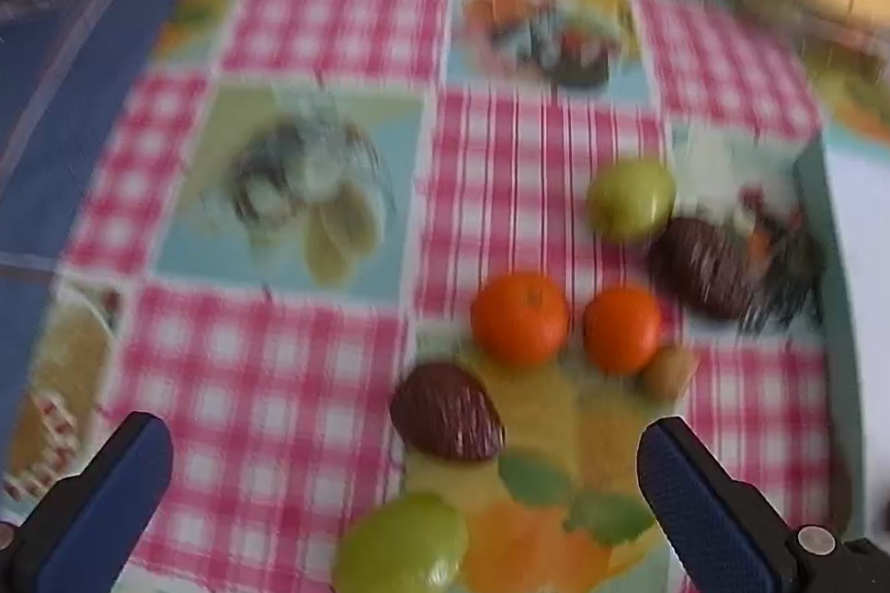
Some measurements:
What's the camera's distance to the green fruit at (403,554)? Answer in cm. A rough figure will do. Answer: 16 cm
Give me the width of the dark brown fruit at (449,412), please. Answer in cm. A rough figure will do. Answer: 4 cm
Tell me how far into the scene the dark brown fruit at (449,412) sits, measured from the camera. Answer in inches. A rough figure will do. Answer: 7 in
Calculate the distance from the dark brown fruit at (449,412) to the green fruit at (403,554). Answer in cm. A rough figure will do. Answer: 5 cm
